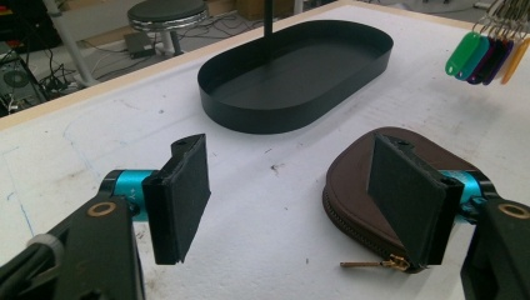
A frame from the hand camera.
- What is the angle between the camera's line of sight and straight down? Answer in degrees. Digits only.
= 48
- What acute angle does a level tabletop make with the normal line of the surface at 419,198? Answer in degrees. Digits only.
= 5
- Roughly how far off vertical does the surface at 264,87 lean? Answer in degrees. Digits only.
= 89
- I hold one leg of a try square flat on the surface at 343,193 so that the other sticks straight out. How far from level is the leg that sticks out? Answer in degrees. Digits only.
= 87
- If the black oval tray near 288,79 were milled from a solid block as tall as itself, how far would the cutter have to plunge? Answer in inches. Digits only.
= 1.1
